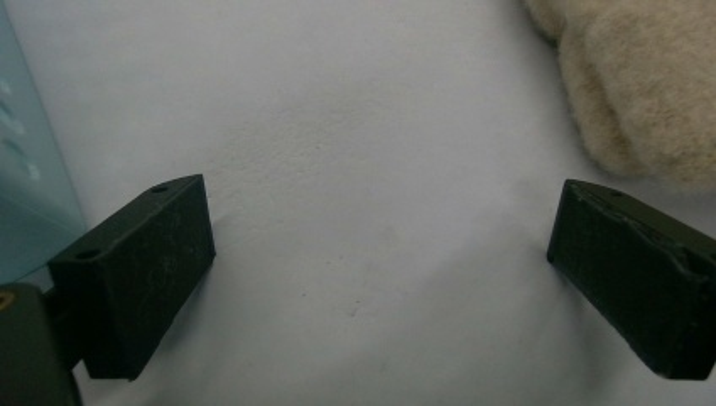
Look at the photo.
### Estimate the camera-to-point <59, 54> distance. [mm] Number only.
127

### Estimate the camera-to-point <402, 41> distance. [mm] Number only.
134

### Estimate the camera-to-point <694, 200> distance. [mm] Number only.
108

